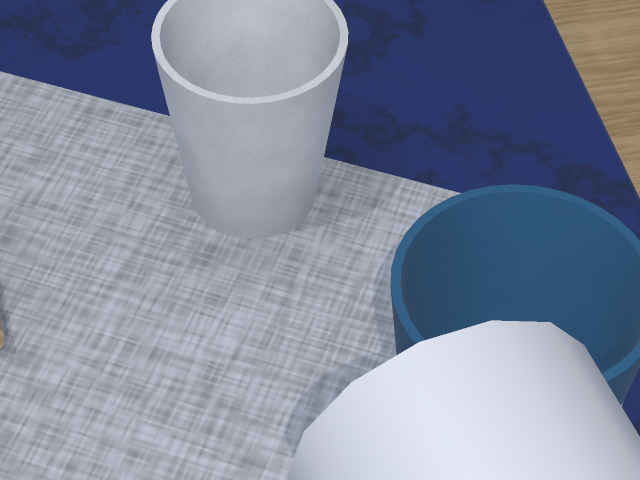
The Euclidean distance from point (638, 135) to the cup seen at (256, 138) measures 50.6 inches.
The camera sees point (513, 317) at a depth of 21.3 inches.
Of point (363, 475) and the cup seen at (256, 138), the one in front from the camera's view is point (363, 475).
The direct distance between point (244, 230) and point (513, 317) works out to 5.3 inches.
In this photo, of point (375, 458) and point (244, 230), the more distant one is point (244, 230).
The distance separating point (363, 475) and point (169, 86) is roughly 14.1 inches.
